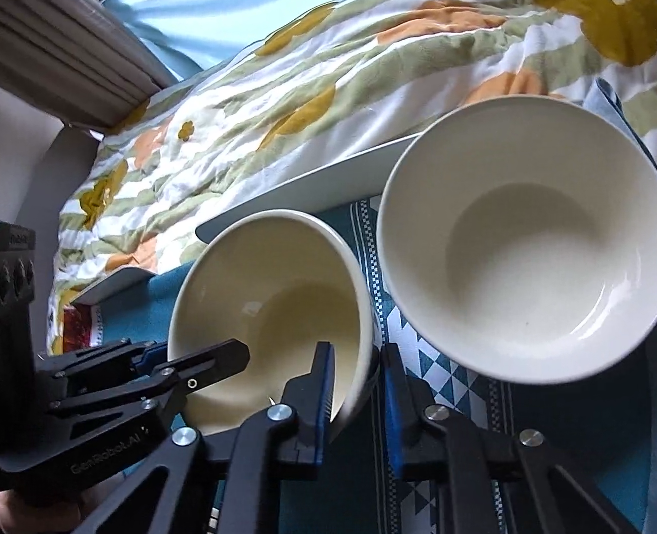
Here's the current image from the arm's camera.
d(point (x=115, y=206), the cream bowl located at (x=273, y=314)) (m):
1.00
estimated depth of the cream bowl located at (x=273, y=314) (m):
0.17
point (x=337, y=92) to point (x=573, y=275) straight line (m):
0.47
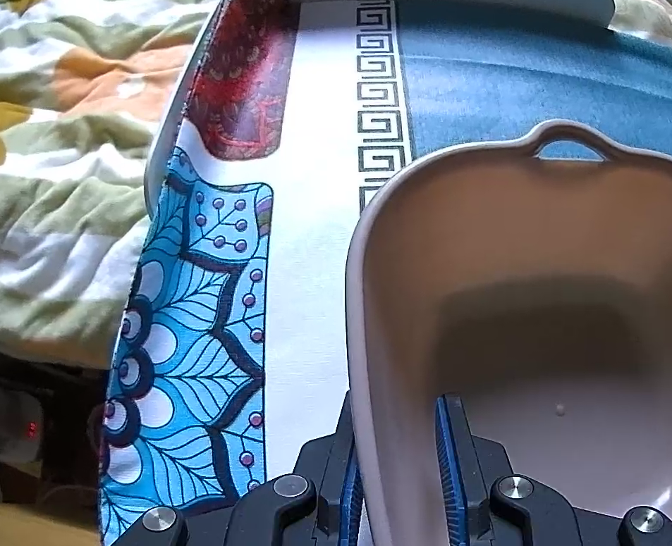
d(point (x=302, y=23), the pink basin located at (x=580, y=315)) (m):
0.25
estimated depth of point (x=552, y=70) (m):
0.24
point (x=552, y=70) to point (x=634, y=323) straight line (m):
0.18
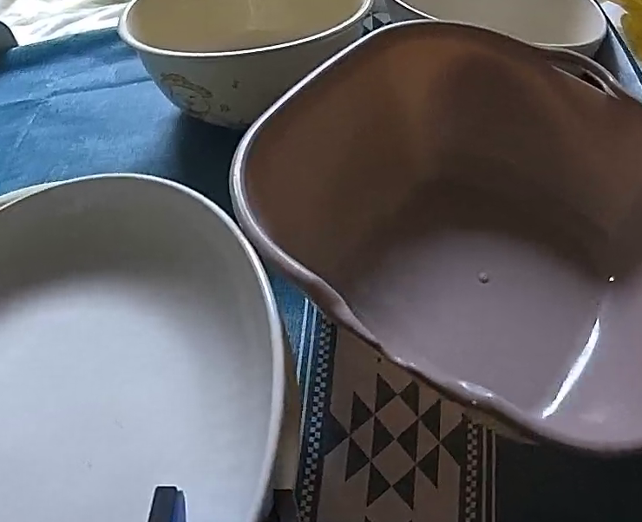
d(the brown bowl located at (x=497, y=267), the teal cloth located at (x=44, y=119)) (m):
0.26
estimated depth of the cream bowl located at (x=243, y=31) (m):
0.28
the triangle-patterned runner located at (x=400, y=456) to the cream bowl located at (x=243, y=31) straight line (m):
0.23
